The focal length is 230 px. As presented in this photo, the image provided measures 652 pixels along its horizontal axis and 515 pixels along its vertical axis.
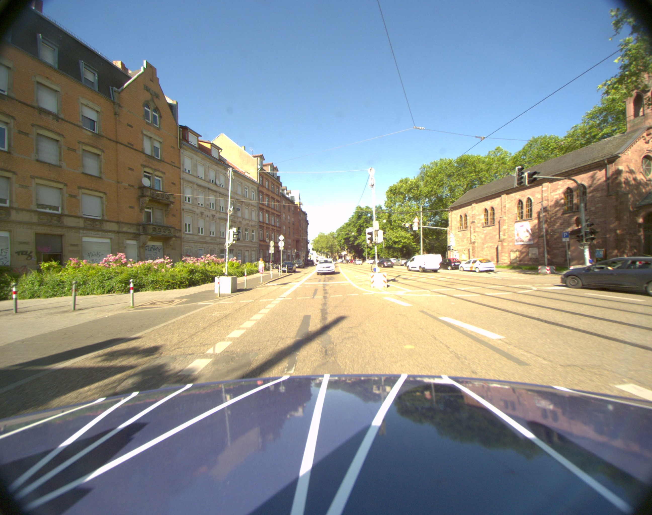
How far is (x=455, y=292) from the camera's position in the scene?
37.7 ft

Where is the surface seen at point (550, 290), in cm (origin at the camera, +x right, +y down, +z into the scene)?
(1193, 161, 1222)

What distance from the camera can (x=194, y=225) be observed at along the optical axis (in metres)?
27.0

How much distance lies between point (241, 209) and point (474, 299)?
33.9 metres

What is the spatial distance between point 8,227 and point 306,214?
5916 centimetres

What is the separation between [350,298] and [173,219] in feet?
75.7

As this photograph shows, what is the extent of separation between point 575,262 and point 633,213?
6333mm

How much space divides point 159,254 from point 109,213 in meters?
5.42

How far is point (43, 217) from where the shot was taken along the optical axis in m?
15.4

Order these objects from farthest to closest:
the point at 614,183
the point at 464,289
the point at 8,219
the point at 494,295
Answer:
the point at 614,183 > the point at 8,219 > the point at 464,289 > the point at 494,295

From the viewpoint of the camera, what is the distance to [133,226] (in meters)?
20.5

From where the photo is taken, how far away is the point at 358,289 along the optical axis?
13269 mm

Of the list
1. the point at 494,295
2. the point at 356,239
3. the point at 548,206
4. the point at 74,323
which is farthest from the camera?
the point at 356,239

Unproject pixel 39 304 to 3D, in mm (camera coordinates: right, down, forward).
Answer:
(-11237, 1751, 8935)

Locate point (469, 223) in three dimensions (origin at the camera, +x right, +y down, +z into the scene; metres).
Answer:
(21.17, -5.38, 34.04)

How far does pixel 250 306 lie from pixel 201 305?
2029 mm

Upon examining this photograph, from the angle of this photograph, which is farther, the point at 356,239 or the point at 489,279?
the point at 356,239

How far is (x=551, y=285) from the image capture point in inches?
592

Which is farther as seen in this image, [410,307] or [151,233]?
[151,233]

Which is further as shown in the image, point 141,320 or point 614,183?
point 614,183

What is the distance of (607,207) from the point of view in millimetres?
19191

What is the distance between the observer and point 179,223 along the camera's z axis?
25059 millimetres

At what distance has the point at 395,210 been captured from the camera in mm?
54630
